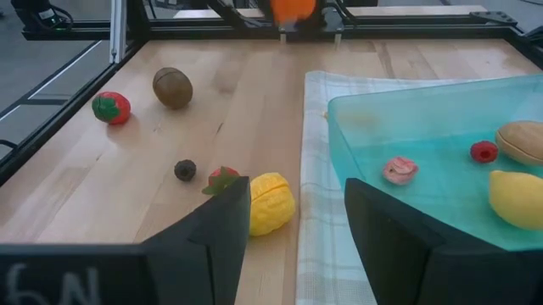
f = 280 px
Is the yellow lemon at pixel (272,198) on the gripper's line, within 3 cm? Reply YES or NO.
Answer:
NO
Would you say the tan potato at pixel (519,135) is less than 62 cm from the gripper's fingertips? Reply YES or NO.
Answer:
YES
side-to-side offset of the red berry at pixel (484,152) from fingertips
Answer in cm.
Answer:
21.4 cm to the right
